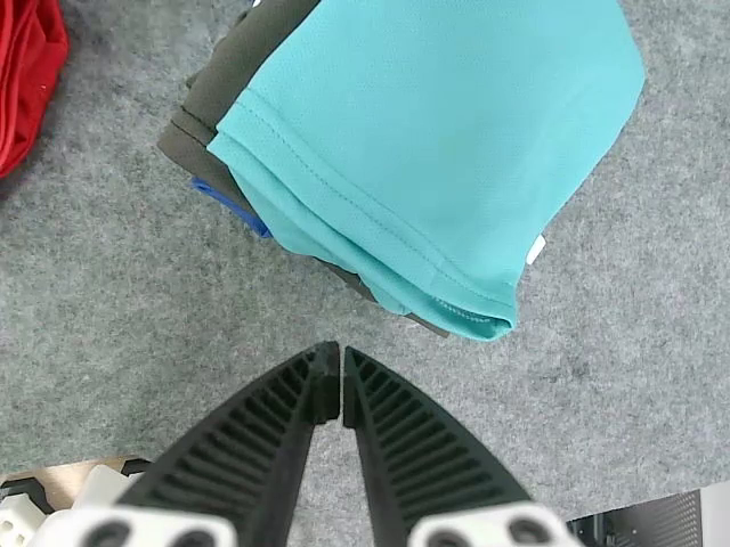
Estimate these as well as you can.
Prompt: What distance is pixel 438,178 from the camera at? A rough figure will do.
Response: 201 mm

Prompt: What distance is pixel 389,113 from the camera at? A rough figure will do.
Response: 193 mm

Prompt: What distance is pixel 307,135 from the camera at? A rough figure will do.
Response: 189 mm

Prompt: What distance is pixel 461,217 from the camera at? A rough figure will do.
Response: 208 mm

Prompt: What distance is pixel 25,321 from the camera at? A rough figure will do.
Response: 242 mm

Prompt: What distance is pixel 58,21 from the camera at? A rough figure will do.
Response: 224 mm

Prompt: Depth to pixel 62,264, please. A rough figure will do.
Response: 244 mm

